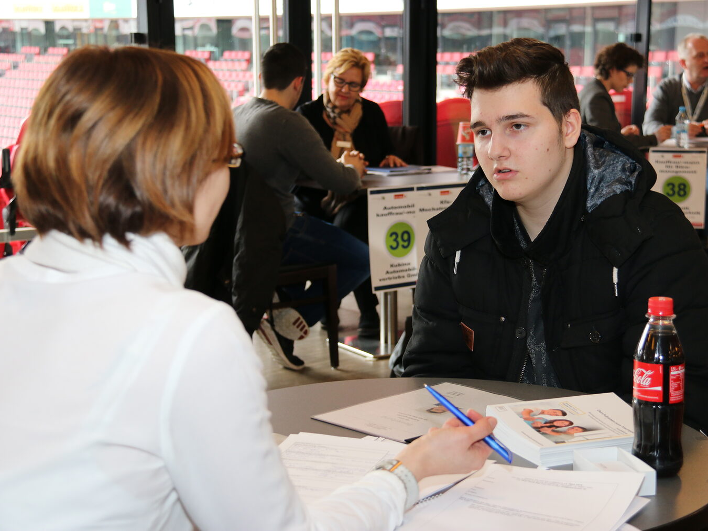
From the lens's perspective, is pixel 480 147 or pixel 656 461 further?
pixel 480 147

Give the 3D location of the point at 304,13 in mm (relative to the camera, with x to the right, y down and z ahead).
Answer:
(-330, -1690, 5441)

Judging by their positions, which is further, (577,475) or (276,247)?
(276,247)

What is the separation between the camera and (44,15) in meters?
4.44

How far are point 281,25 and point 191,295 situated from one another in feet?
16.1

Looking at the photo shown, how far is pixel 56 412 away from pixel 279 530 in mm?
257

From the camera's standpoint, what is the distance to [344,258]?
13.6 ft

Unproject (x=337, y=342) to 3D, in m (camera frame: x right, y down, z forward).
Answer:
(-0.08, 0.37, 3.96)

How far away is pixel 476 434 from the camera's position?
1089mm

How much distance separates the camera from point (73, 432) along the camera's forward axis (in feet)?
2.60

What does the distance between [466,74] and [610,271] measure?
555mm

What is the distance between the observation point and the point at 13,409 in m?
0.81

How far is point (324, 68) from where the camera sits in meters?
5.65

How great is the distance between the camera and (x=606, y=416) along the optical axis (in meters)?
1.27

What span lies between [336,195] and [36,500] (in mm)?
3793

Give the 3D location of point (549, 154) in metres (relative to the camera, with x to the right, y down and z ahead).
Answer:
(0.43, -0.24, 1.76)

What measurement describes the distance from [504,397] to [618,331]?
0.35 m

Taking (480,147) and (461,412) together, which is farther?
(480,147)

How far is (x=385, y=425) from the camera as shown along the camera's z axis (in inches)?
53.0

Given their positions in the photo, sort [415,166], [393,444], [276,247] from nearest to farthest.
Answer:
1. [393,444]
2. [276,247]
3. [415,166]

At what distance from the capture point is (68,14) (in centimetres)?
453

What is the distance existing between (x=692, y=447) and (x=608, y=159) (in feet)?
2.42

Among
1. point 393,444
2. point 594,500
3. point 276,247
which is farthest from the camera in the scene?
point 276,247
